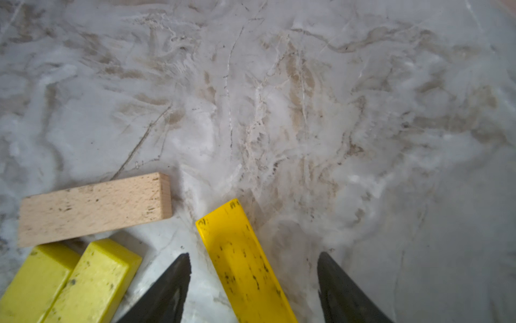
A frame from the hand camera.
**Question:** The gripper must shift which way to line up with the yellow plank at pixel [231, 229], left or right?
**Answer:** Left.

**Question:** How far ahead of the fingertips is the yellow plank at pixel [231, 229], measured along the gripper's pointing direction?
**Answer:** 2.0 cm.

